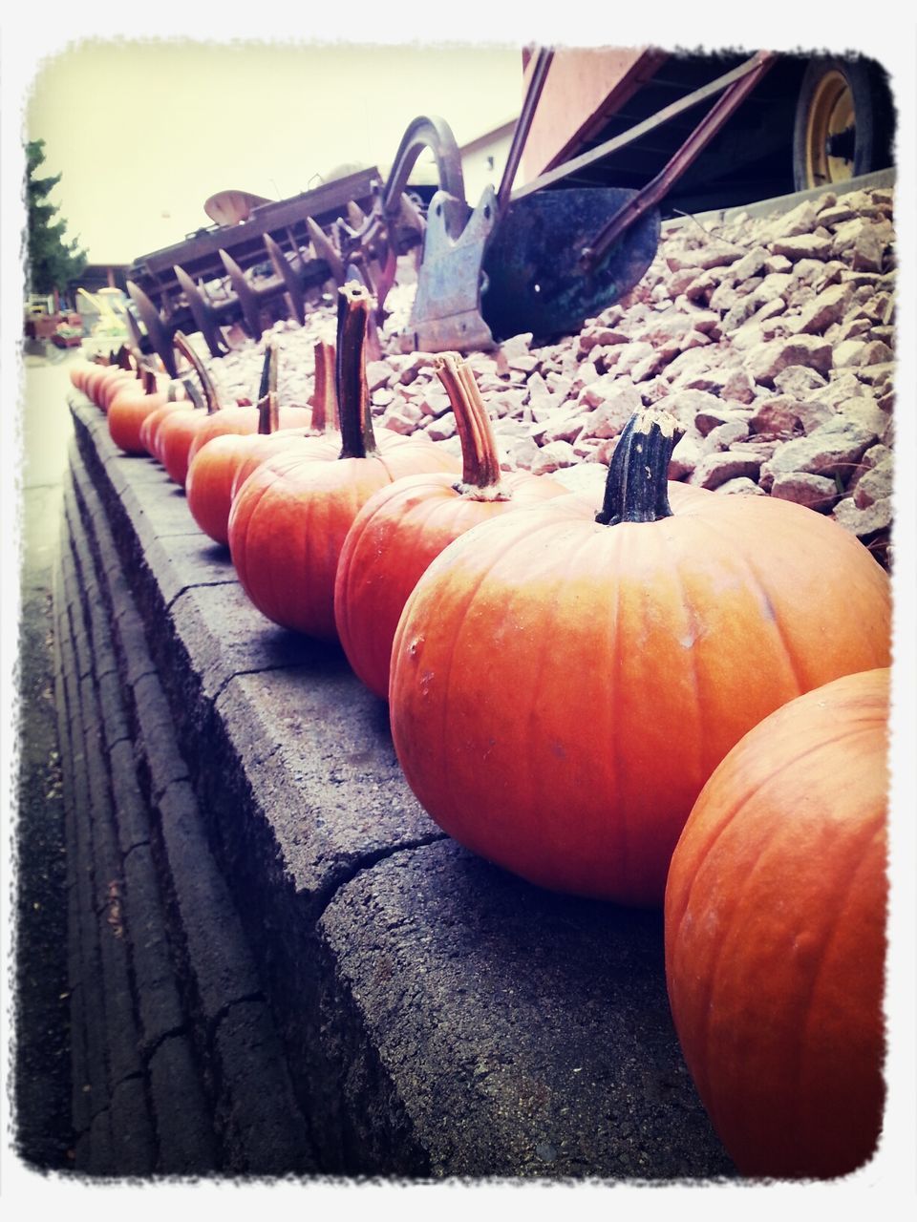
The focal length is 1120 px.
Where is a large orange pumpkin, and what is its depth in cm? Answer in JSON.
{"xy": [790, 934], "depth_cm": 43.7}
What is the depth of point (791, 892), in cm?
44.0
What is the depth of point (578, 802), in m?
0.567
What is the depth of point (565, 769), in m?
0.568
